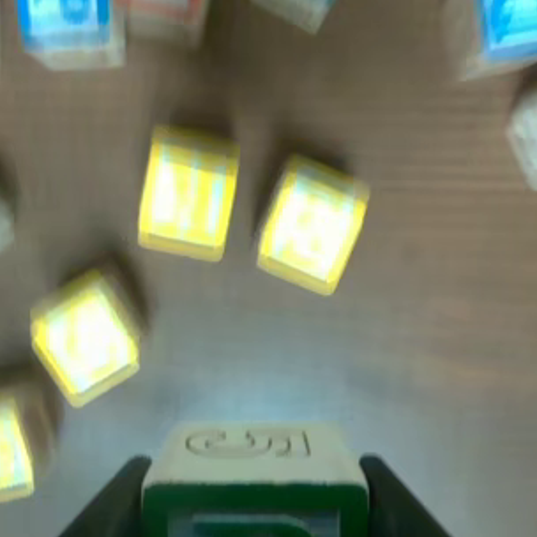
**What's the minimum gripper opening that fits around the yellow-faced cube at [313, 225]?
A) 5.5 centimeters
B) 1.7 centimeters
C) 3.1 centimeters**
C)

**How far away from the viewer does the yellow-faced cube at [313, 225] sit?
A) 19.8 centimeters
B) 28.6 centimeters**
A)

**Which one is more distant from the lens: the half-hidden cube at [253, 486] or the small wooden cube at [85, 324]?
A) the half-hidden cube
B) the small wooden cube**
B)

